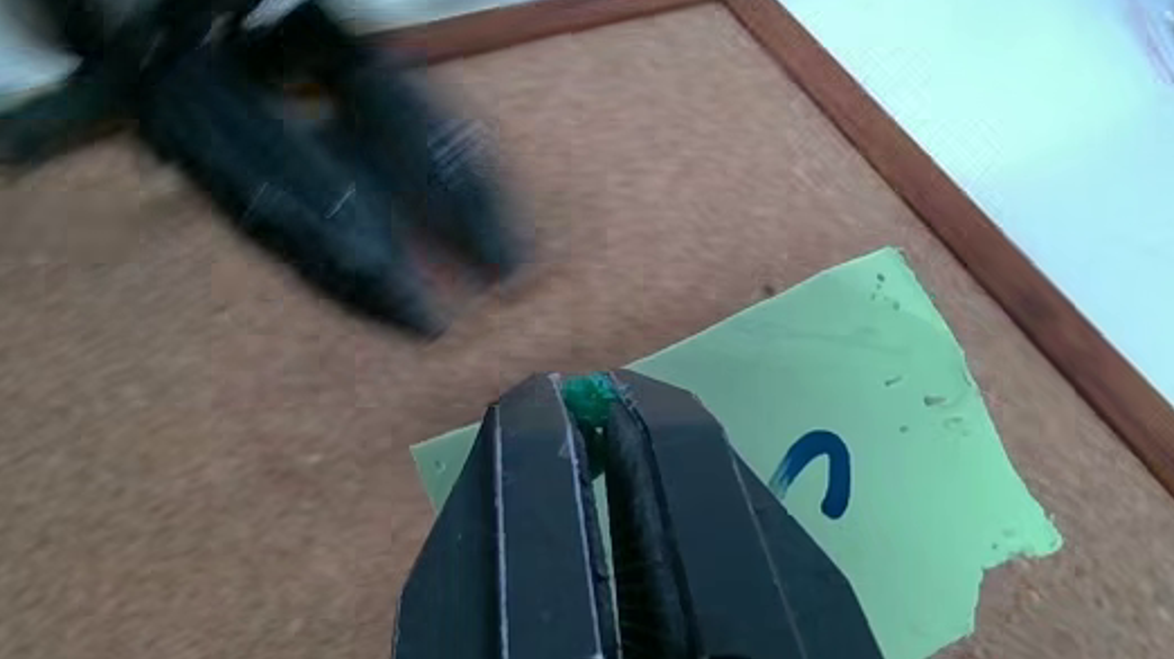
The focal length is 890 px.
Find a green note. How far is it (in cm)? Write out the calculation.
Position in the image: (851, 354)
Edge pixels: (762, 305), (987, 568)
Size in pixels = √((987 − 762)² + (568 − 305)²) = 346 px
True size ≈ 8.0 cm
Distance from the camera = focal length × true size ÷ size in pixels = 890 × 8.0 ÷ 346 = 20.6 cm
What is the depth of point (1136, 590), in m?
0.189
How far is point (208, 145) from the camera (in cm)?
16.3
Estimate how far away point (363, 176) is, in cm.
17.5
